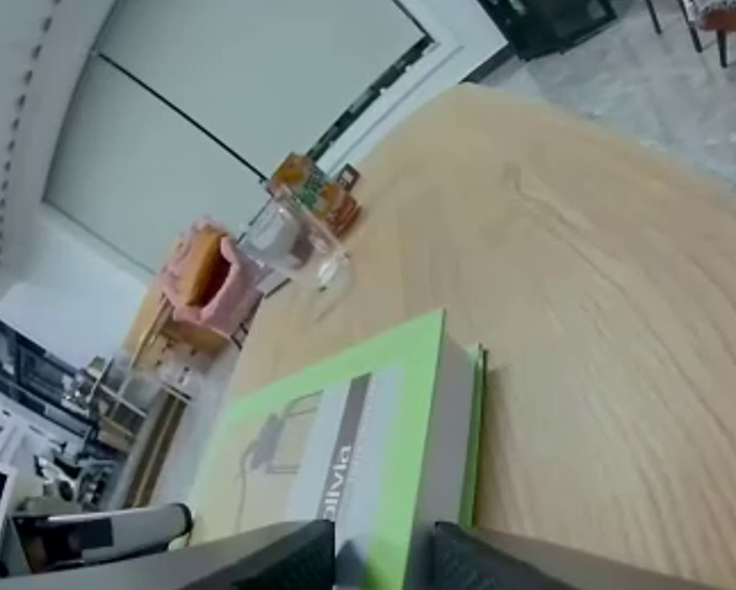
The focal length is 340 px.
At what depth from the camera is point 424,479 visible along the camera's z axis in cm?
9.6

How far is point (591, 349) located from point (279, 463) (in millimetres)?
139

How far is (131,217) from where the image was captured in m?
3.319

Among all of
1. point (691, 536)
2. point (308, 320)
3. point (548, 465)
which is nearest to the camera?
point (691, 536)

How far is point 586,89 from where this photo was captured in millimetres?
1209

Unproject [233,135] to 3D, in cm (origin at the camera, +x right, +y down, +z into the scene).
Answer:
(-119.1, -144.4, 294.6)

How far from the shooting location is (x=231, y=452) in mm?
184

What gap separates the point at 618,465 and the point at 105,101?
4040 millimetres

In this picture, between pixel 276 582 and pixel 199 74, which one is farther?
pixel 199 74

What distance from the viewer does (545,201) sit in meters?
0.187

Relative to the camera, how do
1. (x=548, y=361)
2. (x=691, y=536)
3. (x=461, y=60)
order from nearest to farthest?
(x=691, y=536), (x=548, y=361), (x=461, y=60)

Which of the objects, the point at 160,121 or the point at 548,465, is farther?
the point at 160,121

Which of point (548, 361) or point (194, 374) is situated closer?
point (548, 361)

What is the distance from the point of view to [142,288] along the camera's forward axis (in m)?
3.617

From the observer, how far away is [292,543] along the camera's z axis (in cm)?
7.5

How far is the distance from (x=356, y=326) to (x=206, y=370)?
392.3 centimetres

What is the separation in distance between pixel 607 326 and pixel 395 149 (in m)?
0.515

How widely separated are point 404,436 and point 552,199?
0.522 ft

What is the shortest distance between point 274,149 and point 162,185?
118.7 cm

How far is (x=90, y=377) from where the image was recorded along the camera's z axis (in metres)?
3.709

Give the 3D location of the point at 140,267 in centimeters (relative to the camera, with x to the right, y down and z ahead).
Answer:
(-261.5, -38.6, 365.6)

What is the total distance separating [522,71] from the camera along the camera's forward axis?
188.8 cm

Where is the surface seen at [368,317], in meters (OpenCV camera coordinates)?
(0.000, 0.017, 0.263)
